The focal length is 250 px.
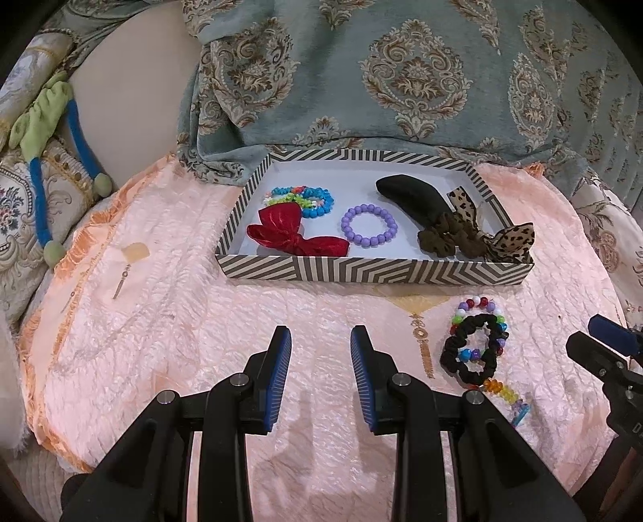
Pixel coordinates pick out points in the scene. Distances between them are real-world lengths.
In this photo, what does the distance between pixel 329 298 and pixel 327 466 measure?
0.145 metres

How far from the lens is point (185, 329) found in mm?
194

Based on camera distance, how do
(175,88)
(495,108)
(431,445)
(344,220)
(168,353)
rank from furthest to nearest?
(175,88) > (495,108) > (344,220) > (168,353) > (431,445)

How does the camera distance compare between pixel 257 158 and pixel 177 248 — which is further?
pixel 257 158

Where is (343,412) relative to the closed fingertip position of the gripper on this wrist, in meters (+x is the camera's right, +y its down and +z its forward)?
(0.016, 0.068, 0.025)

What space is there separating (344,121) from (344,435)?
0.441m

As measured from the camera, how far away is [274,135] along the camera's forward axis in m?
0.392

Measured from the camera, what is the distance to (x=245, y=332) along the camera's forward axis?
20.1cm

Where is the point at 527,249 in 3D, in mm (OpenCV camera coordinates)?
(197, -19, 174)

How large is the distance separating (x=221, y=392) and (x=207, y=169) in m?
0.427

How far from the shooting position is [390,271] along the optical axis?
21.1 cm

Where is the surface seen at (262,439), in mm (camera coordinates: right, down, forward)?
(-42, 121, 142)

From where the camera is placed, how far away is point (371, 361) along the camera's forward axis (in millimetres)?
89

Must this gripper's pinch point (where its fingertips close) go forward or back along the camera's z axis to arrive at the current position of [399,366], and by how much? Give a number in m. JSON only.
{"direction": "forward", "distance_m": 0.047}

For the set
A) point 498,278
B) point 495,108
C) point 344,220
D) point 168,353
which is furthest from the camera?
point 495,108

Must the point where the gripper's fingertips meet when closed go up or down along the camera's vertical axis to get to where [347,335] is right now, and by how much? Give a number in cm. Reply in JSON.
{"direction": "down", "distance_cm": 2.0}

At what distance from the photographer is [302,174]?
1.183 feet

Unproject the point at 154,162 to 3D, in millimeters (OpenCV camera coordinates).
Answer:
(-428, -273, 482)

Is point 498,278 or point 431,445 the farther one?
point 498,278

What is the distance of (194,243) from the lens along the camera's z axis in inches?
10.36

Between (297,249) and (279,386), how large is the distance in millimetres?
162

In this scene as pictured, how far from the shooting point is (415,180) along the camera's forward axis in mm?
286

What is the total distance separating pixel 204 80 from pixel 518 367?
23.90 inches

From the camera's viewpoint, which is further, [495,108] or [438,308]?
[495,108]

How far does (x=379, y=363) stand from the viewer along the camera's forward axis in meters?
0.088

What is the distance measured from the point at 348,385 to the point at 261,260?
12.8 centimetres

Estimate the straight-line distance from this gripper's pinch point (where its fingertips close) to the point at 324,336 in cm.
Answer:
7.2
